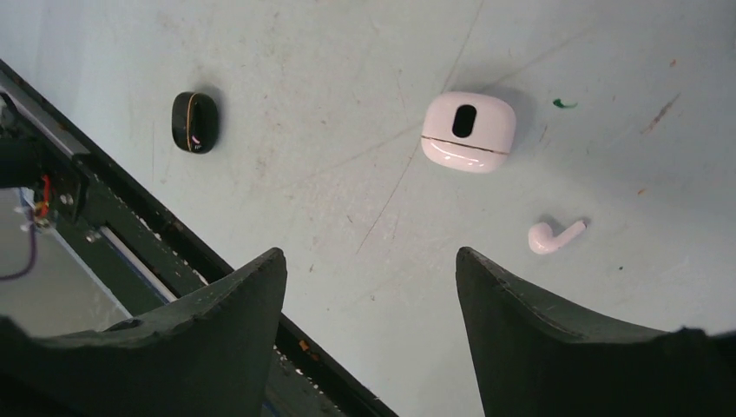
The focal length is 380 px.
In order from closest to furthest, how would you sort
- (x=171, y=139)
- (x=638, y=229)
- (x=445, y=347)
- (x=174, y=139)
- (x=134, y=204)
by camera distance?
(x=638, y=229)
(x=445, y=347)
(x=174, y=139)
(x=171, y=139)
(x=134, y=204)

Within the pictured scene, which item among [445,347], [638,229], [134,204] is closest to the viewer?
[638,229]

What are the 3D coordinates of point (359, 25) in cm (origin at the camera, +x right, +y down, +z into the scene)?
(-0.8, -12.8, 25.9)

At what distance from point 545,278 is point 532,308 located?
6.38 inches

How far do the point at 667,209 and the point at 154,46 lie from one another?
0.432 m

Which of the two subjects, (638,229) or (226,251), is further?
(226,251)

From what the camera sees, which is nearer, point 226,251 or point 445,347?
point 445,347

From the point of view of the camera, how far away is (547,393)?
7.1 cm

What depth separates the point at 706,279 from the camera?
19.2 centimetres

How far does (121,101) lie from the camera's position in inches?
15.57

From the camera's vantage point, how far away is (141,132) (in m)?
0.387

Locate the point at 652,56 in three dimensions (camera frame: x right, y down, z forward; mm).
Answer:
(144, -78, 189)

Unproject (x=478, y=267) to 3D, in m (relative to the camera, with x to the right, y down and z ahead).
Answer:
(0.033, 0.018, 0.115)

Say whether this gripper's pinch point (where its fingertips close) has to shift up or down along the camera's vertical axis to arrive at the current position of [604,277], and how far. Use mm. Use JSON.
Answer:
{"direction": "down", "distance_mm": 22}

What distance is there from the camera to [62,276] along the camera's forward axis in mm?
506

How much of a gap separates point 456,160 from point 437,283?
9.1 centimetres

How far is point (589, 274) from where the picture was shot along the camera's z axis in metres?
0.216

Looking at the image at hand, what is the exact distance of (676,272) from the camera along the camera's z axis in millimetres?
197

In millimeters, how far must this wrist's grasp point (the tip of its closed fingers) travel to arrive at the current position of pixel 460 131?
104

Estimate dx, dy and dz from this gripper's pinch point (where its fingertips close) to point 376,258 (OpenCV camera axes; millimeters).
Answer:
(4, 19, 131)

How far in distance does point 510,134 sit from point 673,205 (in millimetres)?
91

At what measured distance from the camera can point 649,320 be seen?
0.206m

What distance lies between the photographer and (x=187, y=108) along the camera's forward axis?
0.316 meters

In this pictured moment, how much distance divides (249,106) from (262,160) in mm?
47

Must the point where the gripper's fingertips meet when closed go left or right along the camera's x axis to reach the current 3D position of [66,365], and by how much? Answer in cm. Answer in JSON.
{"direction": "left", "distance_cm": 3.7}

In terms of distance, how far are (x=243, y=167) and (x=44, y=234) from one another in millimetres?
391

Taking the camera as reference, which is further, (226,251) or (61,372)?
(226,251)
